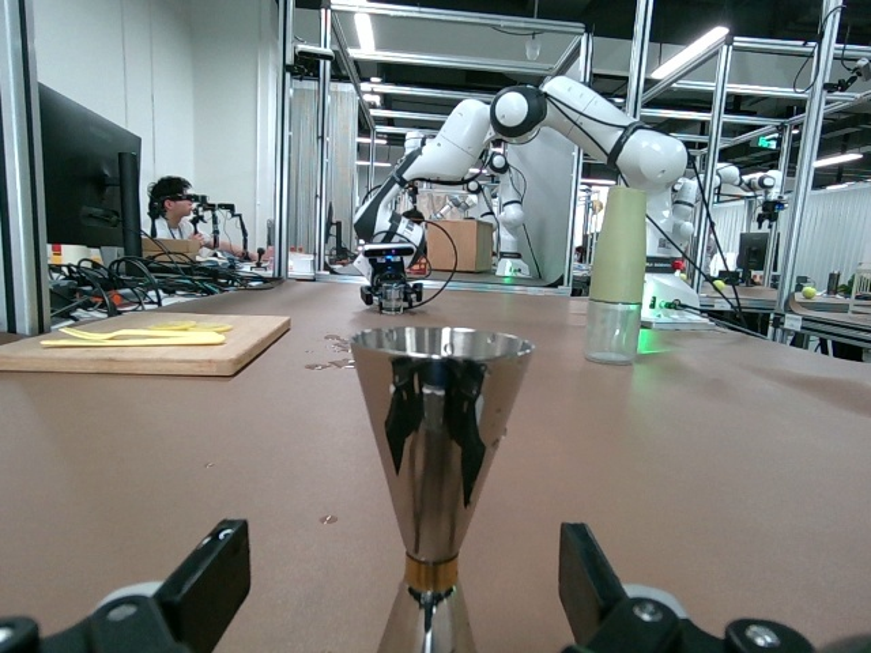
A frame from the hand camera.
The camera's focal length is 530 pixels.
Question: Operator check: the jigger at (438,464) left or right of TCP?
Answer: right

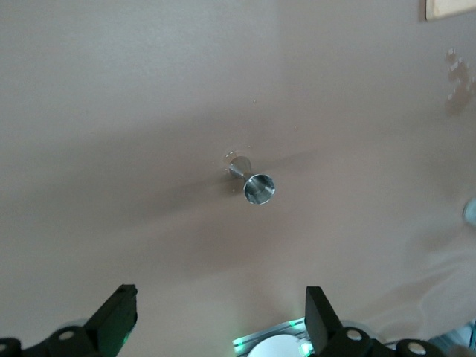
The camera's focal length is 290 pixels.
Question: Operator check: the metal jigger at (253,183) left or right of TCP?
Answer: right

